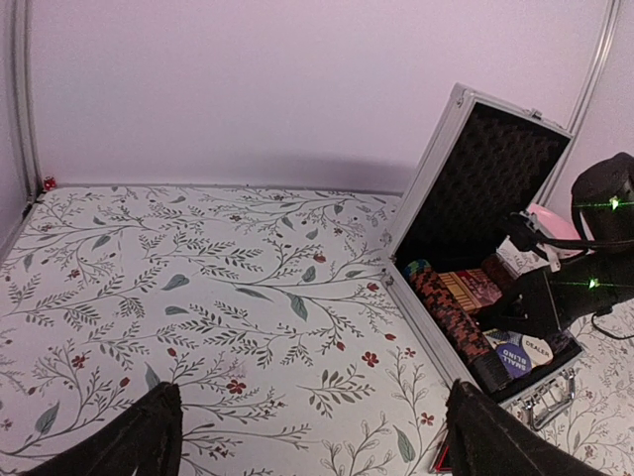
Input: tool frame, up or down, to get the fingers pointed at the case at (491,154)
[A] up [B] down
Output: A
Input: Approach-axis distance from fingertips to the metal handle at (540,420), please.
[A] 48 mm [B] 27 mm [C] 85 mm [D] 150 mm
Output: C
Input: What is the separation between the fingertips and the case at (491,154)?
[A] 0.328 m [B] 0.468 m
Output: A
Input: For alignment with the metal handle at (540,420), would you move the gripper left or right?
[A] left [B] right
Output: B
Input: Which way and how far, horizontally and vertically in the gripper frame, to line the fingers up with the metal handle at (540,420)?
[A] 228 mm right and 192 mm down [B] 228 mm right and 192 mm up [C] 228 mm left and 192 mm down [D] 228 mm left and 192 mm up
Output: A
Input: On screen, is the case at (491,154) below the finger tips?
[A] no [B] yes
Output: A
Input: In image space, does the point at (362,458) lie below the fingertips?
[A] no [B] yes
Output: B
